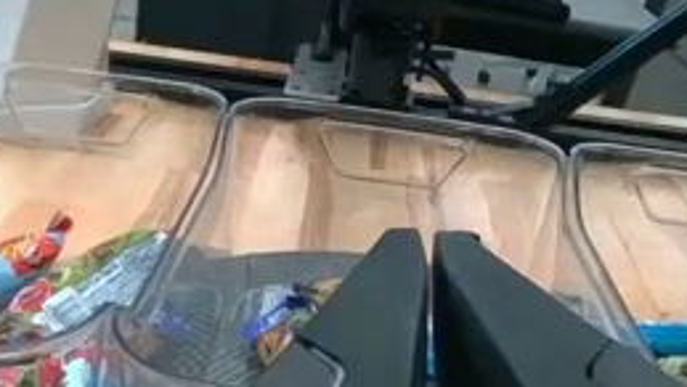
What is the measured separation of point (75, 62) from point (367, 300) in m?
0.65

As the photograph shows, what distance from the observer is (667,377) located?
0.07m

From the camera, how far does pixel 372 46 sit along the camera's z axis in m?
0.74

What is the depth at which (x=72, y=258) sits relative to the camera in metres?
0.46

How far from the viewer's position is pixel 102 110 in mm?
706

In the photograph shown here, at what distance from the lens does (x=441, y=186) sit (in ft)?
2.04

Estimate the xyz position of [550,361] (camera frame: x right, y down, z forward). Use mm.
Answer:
(17, 14, 72)

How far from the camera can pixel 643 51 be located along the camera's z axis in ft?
2.52

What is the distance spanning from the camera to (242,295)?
45.6 centimetres

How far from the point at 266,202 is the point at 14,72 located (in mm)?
232

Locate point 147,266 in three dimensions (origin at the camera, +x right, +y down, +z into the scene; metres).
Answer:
(-0.100, 0.036, 0.445)

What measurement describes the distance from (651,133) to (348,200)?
1.307 ft

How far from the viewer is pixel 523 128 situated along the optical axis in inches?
31.56

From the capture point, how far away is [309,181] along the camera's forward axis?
60.8 centimetres

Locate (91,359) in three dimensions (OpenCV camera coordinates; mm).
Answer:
(-92, 60, 321)
